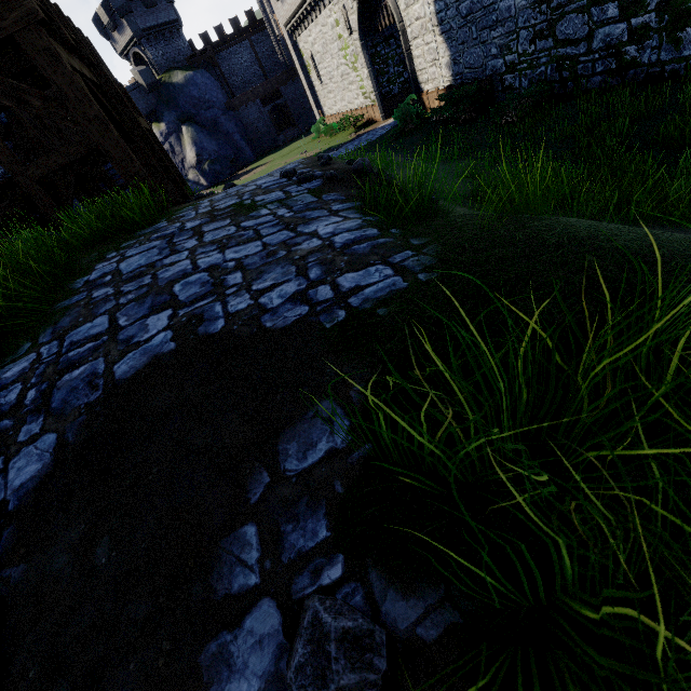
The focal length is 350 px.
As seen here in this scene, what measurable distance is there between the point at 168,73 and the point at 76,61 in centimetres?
4078

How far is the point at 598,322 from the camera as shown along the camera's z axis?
144cm

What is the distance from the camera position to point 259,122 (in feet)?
128

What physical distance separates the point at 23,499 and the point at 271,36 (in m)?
52.1

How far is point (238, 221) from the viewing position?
370cm

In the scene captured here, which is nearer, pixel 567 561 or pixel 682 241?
pixel 567 561

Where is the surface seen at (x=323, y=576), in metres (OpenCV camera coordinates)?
(-0.07, 0.75, 1.12)

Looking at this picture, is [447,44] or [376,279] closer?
[376,279]

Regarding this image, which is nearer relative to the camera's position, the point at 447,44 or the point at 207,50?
the point at 447,44

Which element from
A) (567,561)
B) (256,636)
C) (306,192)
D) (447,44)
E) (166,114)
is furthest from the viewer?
(166,114)

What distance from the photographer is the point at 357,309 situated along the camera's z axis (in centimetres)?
195

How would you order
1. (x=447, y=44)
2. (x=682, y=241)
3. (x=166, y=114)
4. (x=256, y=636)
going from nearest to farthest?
(x=256, y=636) → (x=682, y=241) → (x=447, y=44) → (x=166, y=114)

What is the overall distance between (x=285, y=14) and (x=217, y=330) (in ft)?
125

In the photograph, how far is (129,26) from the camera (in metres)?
34.0

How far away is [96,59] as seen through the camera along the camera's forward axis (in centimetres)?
896

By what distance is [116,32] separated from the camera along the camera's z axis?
35.8 metres

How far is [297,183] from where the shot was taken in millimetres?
4504

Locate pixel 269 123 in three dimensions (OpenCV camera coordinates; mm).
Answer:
(-8675, -25286, 39375)

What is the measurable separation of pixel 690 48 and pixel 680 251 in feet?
42.5

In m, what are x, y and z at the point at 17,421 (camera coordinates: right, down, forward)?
(-2.06, 0.48, 2.18)

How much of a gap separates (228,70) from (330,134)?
2333cm

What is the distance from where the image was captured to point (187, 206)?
5.05 metres

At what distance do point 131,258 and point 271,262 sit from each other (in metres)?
1.85
